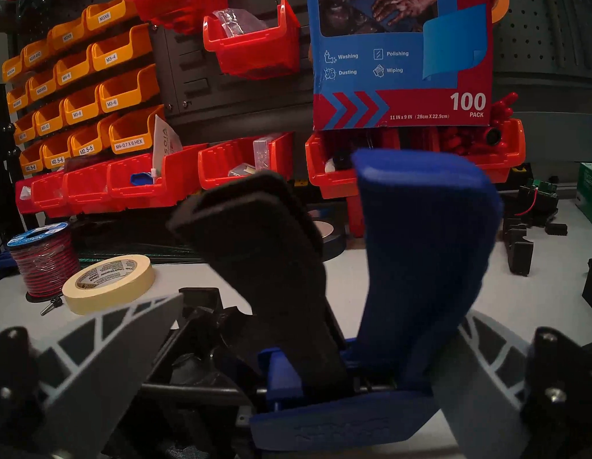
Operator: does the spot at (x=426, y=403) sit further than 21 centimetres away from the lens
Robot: no
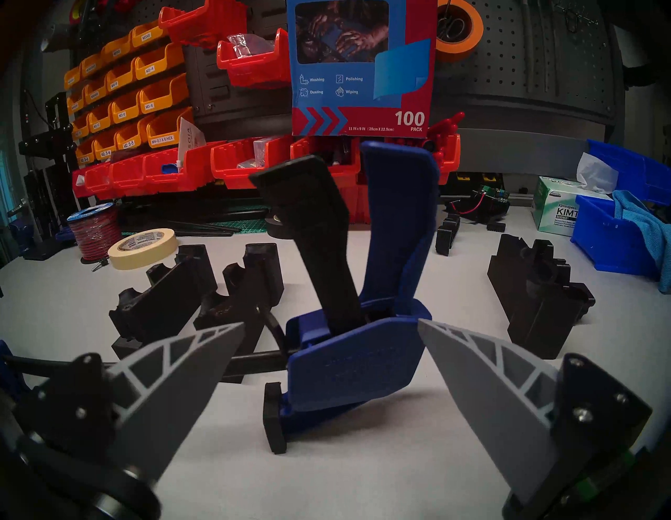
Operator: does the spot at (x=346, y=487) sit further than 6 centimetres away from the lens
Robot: yes
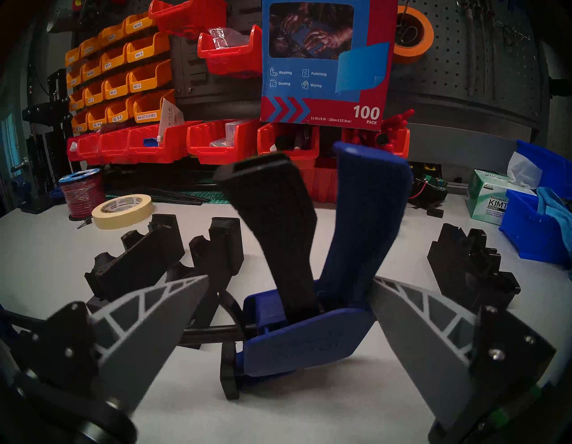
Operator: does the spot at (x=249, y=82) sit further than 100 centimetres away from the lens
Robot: no
